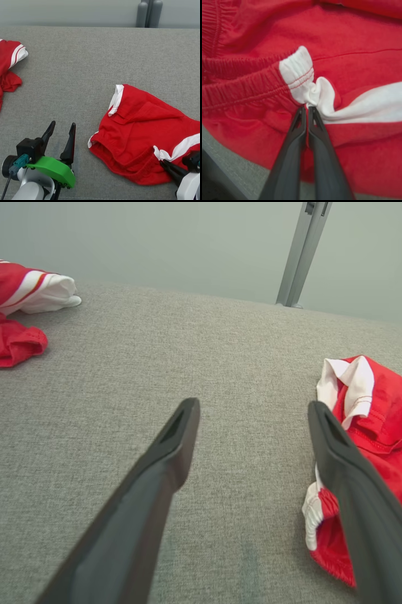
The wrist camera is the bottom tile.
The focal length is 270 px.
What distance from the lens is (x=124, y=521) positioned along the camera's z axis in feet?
0.212

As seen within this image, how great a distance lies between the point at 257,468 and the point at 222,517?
0.041m

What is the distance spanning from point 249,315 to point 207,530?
0.930ft

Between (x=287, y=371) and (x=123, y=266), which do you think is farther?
(x=123, y=266)

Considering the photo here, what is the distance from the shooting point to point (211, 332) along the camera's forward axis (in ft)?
1.010

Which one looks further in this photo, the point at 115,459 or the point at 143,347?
the point at 143,347

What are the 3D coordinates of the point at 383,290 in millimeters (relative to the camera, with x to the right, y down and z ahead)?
(515, -320, 685)

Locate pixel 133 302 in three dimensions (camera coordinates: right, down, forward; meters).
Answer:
(-0.082, -0.125, 0.349)

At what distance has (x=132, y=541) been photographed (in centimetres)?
6.3

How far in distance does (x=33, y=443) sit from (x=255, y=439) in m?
0.150

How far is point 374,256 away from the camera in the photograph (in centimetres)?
62.6

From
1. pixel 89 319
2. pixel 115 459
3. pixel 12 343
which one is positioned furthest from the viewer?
pixel 89 319

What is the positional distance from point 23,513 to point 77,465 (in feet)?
0.119

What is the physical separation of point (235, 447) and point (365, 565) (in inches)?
5.68

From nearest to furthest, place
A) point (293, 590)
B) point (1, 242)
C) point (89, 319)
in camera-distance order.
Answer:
point (293, 590), point (89, 319), point (1, 242)

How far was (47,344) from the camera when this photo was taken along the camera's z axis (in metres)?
0.250

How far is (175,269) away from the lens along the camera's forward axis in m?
0.664

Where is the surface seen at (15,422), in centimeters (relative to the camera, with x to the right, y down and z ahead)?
(-12.5, 1.3, 20.5)

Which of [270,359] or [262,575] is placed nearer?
[262,575]

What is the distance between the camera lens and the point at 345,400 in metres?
0.196

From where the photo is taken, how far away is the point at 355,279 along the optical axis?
668 millimetres

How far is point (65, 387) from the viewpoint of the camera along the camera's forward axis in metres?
0.230

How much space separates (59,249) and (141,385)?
1.937 ft
